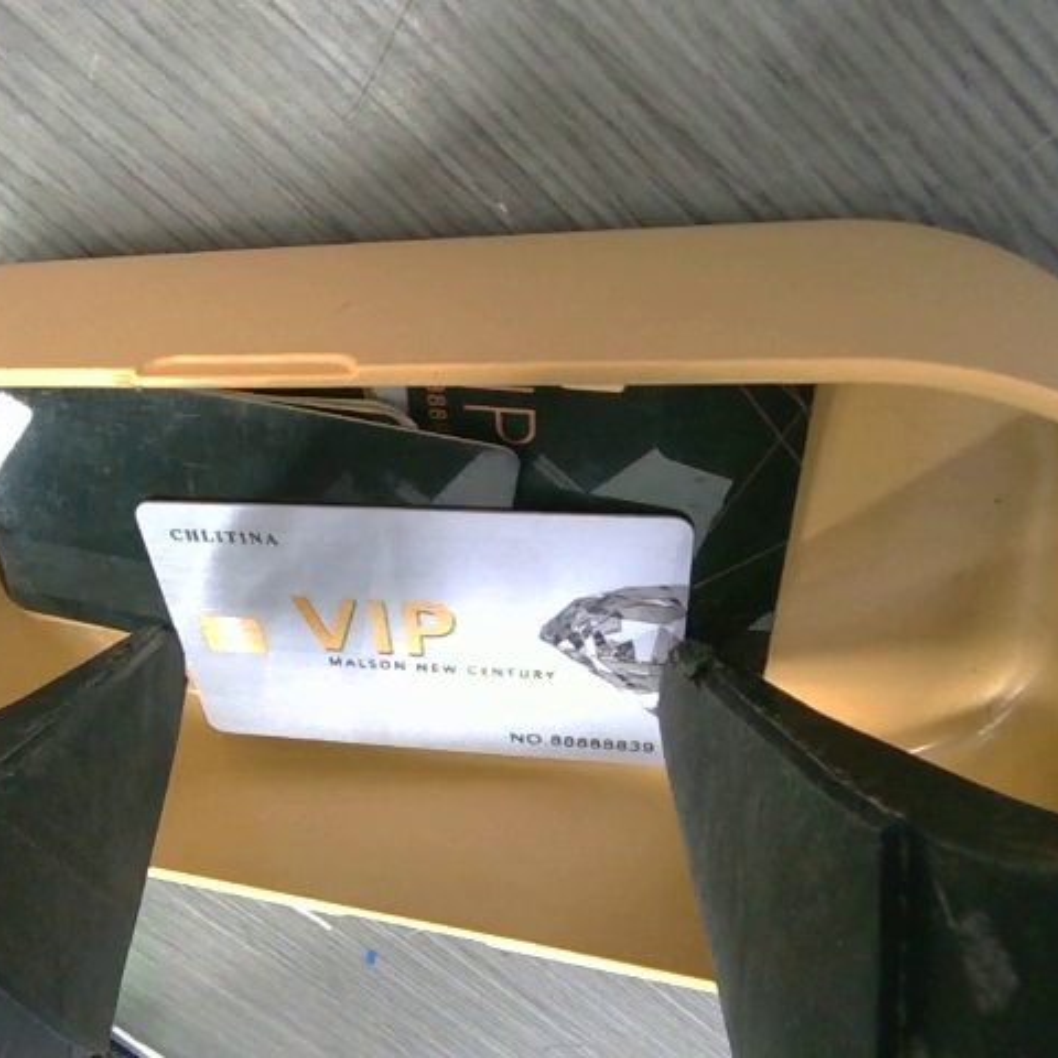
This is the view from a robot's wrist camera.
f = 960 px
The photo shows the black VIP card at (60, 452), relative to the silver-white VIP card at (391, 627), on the left.
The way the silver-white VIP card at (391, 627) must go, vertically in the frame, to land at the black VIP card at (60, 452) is up.
